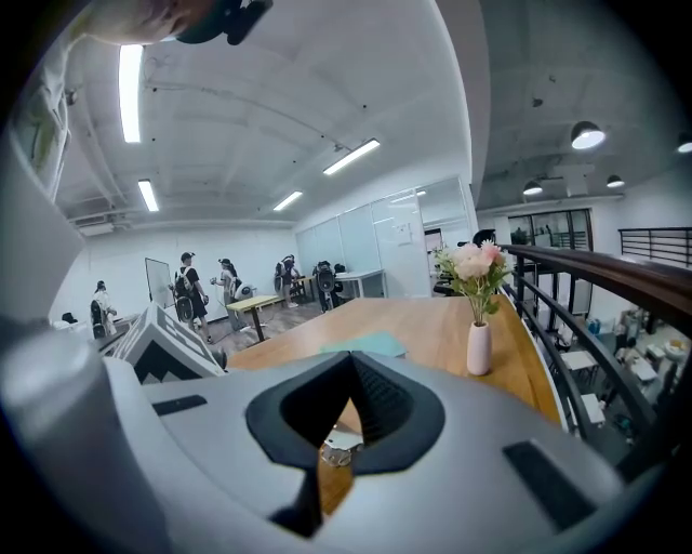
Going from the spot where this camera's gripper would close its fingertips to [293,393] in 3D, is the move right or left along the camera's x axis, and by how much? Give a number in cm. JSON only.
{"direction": "left", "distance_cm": 1.8}

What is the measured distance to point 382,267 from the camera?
3751mm

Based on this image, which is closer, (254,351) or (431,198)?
(254,351)

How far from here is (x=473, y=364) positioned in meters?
0.286

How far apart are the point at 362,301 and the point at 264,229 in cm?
513.0

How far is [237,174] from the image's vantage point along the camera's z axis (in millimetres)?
3174

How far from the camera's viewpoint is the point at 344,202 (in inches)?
161.65

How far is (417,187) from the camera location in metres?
2.918

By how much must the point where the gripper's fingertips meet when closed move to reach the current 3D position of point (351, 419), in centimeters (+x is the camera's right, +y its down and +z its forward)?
(1.0, 23.9, 15.4)

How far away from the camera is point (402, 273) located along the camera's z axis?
346.1 centimetres

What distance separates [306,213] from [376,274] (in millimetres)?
3277

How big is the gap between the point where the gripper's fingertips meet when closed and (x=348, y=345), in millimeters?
434

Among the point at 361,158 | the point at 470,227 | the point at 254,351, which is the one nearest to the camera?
the point at 254,351

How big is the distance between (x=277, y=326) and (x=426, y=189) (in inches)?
177.48

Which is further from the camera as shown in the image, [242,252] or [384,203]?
[242,252]

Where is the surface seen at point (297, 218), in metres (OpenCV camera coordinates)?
(-1.838, -1.941, 5.404)

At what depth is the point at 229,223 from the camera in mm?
4199

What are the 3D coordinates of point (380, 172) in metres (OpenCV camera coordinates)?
(0.681, -2.300, 3.342)

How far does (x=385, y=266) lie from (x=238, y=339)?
3.469 m

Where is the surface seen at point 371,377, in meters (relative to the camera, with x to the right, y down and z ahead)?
(0.012, 0.057, 0.080)

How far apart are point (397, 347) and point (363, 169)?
411.2 centimetres

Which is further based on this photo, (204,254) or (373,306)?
(204,254)

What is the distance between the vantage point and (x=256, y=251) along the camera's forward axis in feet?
15.647

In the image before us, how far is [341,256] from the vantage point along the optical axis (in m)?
4.412

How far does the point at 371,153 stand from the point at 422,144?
111.4cm

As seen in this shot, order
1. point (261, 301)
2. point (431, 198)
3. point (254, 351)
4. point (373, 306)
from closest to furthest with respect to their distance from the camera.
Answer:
point (254, 351) → point (373, 306) → point (261, 301) → point (431, 198)

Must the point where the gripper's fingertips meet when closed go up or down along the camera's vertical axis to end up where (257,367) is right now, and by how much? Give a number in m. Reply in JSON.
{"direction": "down", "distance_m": 0.280}
